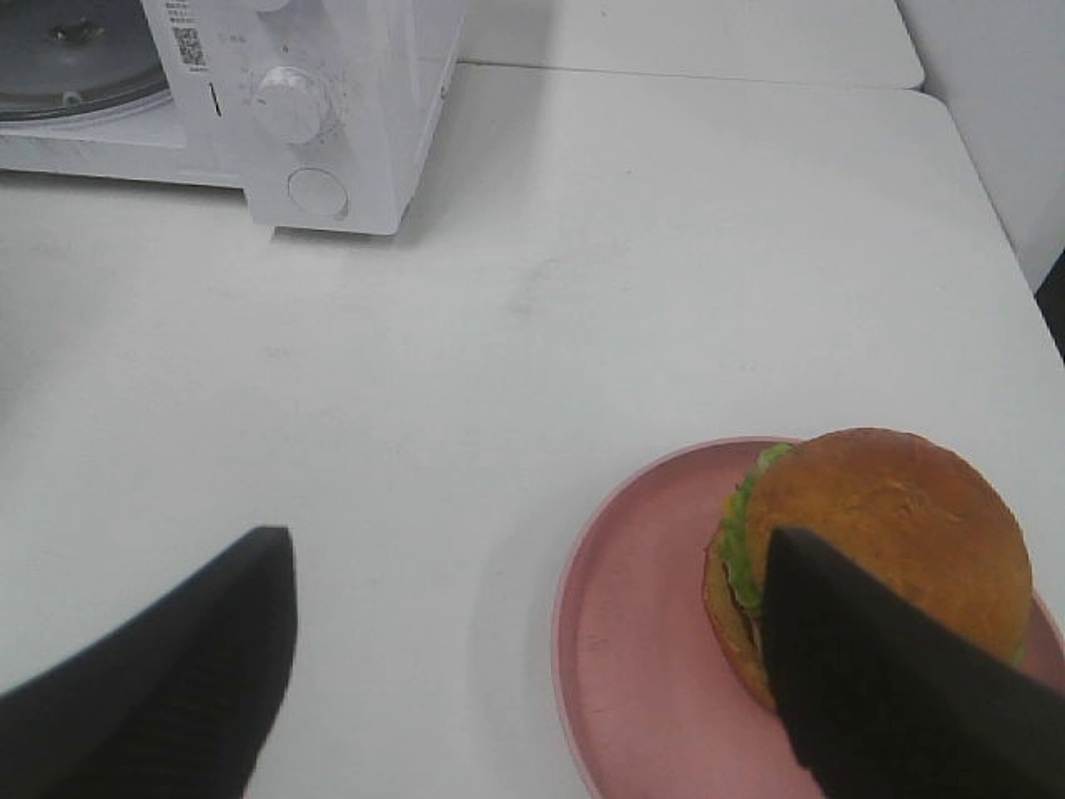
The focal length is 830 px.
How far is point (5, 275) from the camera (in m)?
0.512
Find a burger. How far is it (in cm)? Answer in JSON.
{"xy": [886, 495], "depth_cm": 25.6}
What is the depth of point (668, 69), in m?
0.687
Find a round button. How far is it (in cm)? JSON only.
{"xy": [317, 192], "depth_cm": 50.3}
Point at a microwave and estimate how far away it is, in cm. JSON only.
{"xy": [302, 104], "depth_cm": 43.9}
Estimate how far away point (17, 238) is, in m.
0.535
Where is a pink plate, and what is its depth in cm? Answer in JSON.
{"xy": [659, 719], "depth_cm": 33.0}
